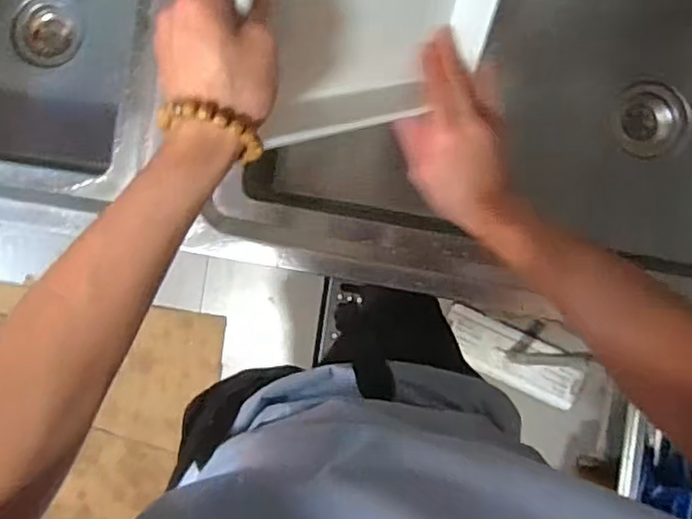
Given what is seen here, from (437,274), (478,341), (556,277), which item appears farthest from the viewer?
(478,341)

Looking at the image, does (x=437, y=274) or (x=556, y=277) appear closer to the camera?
(x=556, y=277)

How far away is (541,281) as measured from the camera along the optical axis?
51.9 centimetres

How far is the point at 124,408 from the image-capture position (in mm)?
1563

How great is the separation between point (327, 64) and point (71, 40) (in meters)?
0.640

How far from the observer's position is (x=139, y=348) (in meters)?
1.531

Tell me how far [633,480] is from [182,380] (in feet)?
3.308

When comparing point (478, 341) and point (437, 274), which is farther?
point (478, 341)

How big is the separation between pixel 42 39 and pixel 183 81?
74.7cm

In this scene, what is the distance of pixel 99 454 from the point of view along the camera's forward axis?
5.678 ft

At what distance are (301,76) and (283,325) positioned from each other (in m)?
1.121

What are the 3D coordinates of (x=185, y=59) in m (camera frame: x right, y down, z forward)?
(-0.094, -0.117, 0.342)

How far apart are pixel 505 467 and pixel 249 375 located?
2.265 feet

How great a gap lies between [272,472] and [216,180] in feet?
0.557

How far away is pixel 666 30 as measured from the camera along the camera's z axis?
50.66 inches

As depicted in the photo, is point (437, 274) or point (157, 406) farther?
point (157, 406)

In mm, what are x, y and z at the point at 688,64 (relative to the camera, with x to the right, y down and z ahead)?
(689, -407, 1289)

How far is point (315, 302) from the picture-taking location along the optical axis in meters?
1.555

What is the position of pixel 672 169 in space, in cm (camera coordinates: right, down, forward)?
(70.7, -21.1, 142.3)

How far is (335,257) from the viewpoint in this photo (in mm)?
697

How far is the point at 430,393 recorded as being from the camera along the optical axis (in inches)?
22.51

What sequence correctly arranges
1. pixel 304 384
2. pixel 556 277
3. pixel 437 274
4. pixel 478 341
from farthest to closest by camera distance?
1. pixel 478 341
2. pixel 437 274
3. pixel 304 384
4. pixel 556 277

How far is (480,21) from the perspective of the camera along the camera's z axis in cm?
57.1
